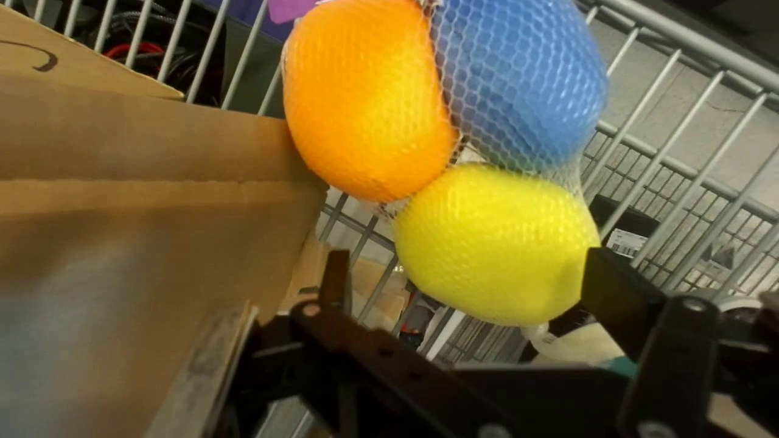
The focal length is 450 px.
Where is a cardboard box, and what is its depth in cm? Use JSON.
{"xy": [163, 193], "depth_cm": 15.3}
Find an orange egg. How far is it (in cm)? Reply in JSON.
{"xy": [374, 134], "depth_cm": 16.6}
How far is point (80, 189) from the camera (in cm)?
13.0
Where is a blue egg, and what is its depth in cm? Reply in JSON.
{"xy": [518, 55], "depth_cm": 15.0}
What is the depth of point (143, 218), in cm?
15.0
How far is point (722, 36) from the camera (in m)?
0.78
